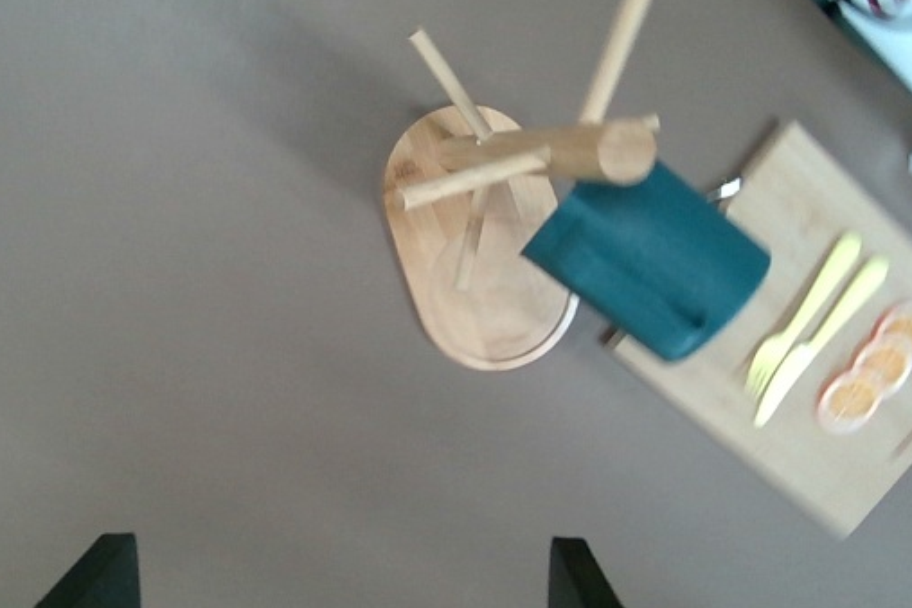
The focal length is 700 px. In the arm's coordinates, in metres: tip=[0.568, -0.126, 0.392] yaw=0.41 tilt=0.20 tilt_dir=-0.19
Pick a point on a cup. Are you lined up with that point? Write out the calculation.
Cup: at (652, 259)
Where the gripper would land: (291, 295)
Offset right in the picture ≈ 0.154 m
Offset up in the picture ≈ 0.053 m
Picture right, in the arm's axes = (cos(yaw), sin(yaw)) = (cos(0.41), sin(0.41)) = (0.917, 0.399)
Picture up, in the arm's axes = (-sin(yaw), cos(yaw)) = (-0.399, 0.917)
Move = offset right · picture right + offset up · picture up = 0.154 · (0.917, 0.399) + 0.053 · (-0.399, 0.917) = (0.120, 0.110) m
New position = tip + move = (0.568, -0.126) + (0.120, 0.110) = (0.688, -0.016) m
Distance to move = √(0.120² + 0.110²) = 0.163 m
Lined up (within 0.02 m)? 0.163 ≥ 0.02, so no
